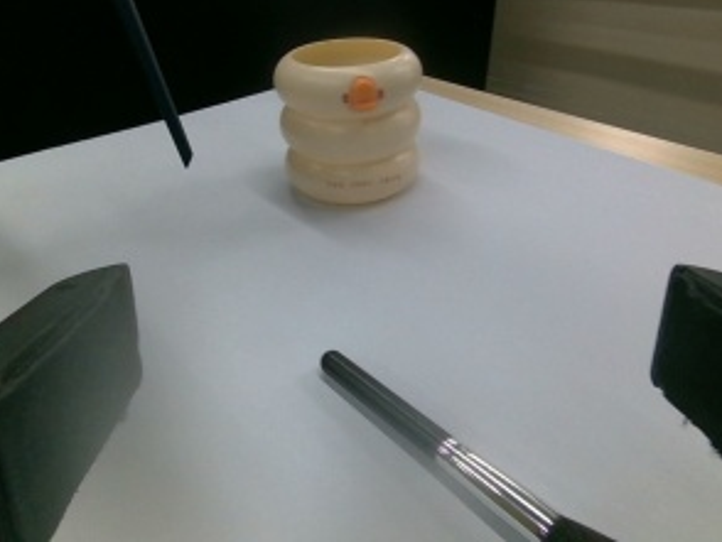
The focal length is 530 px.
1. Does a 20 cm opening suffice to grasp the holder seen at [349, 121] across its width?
yes
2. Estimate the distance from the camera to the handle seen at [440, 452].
About 20.2 cm from the camera.
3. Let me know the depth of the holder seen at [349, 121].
Somewhere near 34.6 cm.
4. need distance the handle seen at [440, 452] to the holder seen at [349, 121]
Looks like 21.8 cm.
